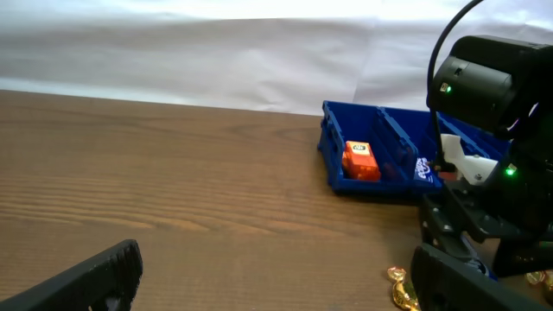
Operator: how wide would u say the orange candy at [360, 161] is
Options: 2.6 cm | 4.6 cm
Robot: 4.6 cm
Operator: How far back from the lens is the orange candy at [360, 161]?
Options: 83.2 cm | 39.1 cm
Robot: 39.1 cm
